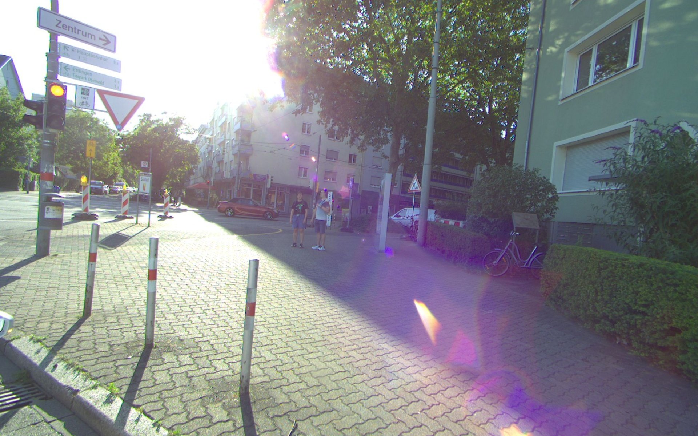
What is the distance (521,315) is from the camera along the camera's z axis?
5.48 m

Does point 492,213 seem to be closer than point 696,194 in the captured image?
No

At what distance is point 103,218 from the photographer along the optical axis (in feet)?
50.6

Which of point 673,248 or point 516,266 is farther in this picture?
point 516,266

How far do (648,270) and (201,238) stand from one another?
1065cm

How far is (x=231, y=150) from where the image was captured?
4685 cm

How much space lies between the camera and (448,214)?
14.3 m

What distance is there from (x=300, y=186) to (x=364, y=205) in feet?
33.5

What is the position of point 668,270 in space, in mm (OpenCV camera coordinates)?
(3295, 422, 3725)

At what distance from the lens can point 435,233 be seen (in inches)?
493

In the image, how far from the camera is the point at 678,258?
427 centimetres

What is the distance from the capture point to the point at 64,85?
651 cm

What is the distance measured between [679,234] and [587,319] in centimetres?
159

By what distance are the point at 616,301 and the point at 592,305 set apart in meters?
0.44

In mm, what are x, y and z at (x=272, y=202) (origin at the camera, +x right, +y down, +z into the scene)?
(-10561, -3375, 48826)

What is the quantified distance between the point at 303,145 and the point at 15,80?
47.5 m

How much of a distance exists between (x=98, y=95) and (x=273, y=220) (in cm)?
2017

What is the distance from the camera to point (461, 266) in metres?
9.26

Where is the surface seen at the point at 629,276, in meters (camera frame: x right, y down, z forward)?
(3.23, 0.54, 4.16)

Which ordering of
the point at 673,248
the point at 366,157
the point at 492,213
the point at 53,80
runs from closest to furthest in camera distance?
the point at 673,248 → the point at 53,80 → the point at 492,213 → the point at 366,157

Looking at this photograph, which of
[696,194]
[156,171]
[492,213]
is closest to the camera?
[696,194]

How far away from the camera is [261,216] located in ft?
84.5

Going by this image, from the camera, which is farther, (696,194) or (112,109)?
(112,109)
